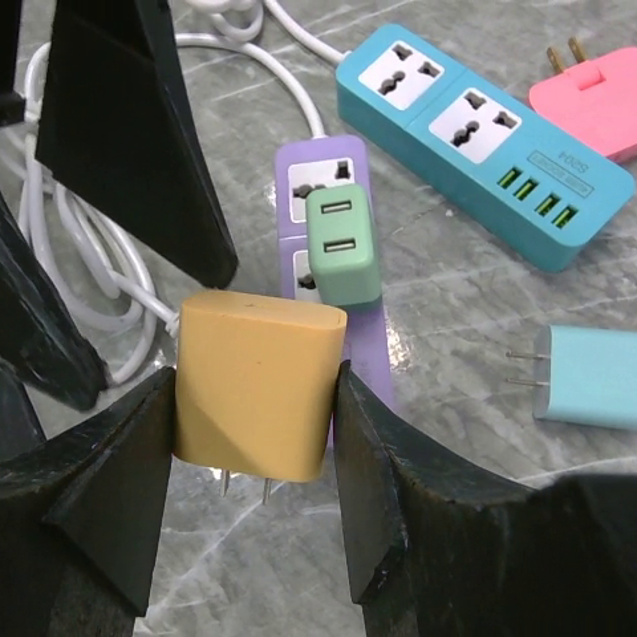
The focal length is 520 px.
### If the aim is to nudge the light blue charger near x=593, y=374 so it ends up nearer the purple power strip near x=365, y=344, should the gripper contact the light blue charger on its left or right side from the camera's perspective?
right

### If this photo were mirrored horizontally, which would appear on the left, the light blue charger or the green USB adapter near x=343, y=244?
the light blue charger

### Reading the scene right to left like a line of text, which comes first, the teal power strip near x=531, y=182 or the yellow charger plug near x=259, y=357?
the teal power strip

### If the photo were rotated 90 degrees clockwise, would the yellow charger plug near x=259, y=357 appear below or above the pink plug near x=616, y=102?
above

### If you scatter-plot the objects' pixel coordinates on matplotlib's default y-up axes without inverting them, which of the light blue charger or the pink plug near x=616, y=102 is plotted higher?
the light blue charger

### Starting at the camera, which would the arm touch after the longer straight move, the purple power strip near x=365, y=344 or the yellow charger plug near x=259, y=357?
the purple power strip

